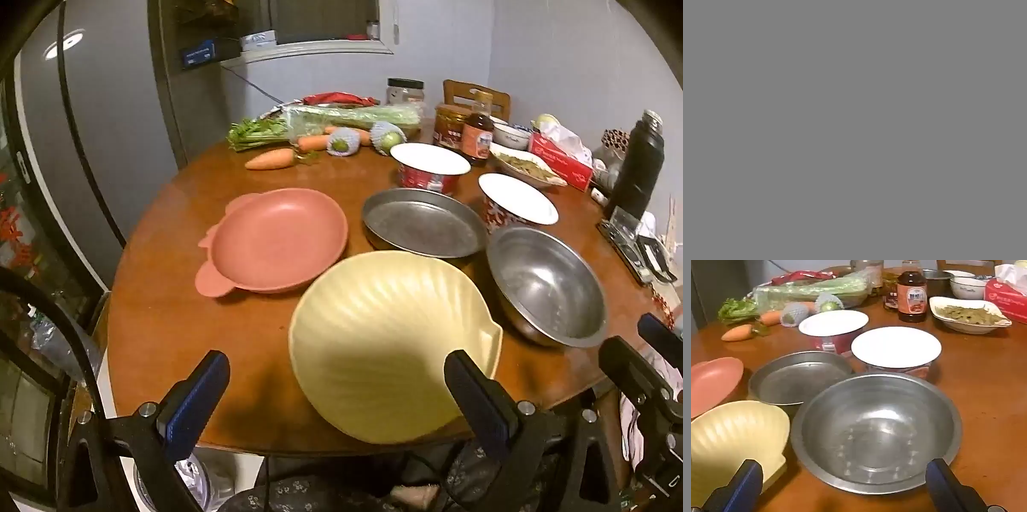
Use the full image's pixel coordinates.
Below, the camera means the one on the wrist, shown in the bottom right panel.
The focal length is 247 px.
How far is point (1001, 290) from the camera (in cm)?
45.1
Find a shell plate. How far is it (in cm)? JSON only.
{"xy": [731, 439], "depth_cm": 25.2}
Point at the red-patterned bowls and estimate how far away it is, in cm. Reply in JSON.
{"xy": [833, 323], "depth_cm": 39.4}
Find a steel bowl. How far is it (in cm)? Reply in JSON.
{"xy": [875, 431], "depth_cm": 25.2}
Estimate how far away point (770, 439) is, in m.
0.241
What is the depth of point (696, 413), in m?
0.296
